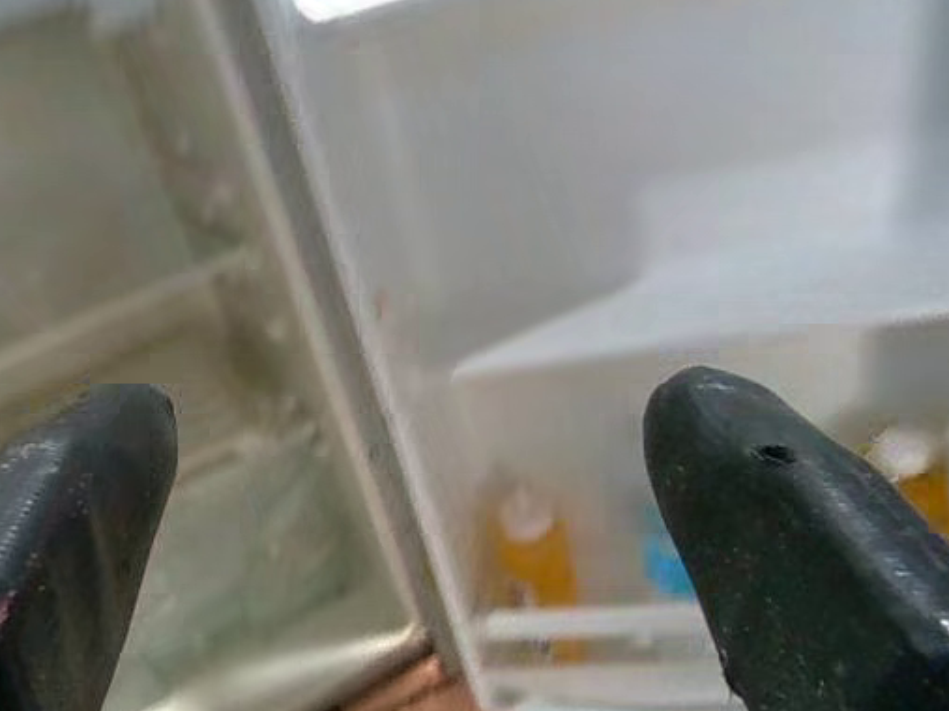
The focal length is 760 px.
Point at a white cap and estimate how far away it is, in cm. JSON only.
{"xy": [523, 515], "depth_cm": 53.4}
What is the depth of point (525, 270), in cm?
44.9
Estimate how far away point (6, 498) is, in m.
0.066
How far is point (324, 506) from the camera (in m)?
0.710
